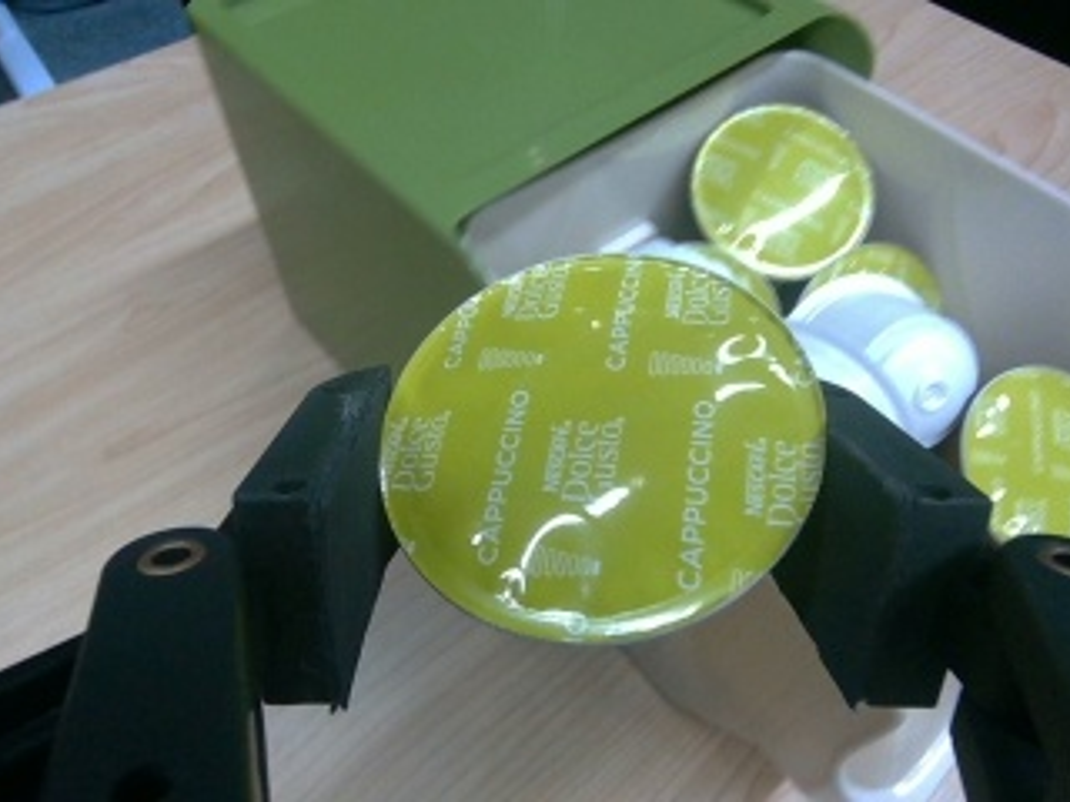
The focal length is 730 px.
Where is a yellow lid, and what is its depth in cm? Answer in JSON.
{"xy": [603, 442], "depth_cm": 8.5}
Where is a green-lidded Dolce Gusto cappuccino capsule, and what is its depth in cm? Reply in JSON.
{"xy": [1051, 462], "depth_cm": 18.4}
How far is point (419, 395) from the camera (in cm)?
9.3
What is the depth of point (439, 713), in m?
0.22
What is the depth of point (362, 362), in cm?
25.7
